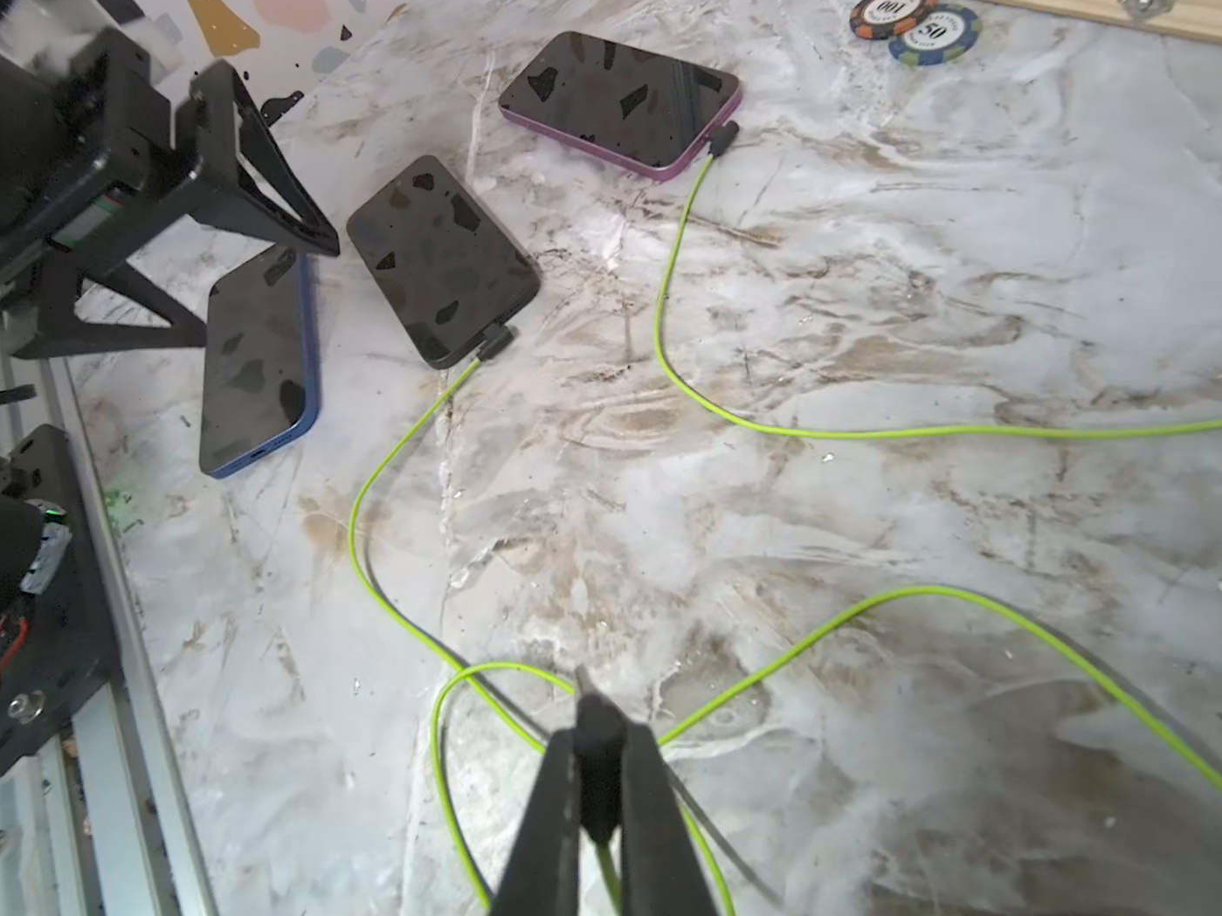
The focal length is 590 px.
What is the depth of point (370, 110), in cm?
44.3
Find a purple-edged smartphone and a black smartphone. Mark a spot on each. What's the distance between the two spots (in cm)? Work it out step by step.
Purple-edged smartphone: at (623, 102), depth ≈ 33.3 cm
Black smartphone: at (453, 277), depth ≈ 31.6 cm
Offset in the image plane ≈ 13.3 cm
Depth offset = 33.3 - 31.6 = 1.7 cm
Total distance = √(offset in the image plane² + depth offset²) = √(13.3² + 1.7²) = 13.4 cm
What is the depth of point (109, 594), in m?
0.304
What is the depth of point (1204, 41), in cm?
24.1
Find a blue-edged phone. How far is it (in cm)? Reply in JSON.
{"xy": [261, 396], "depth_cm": 32.3}
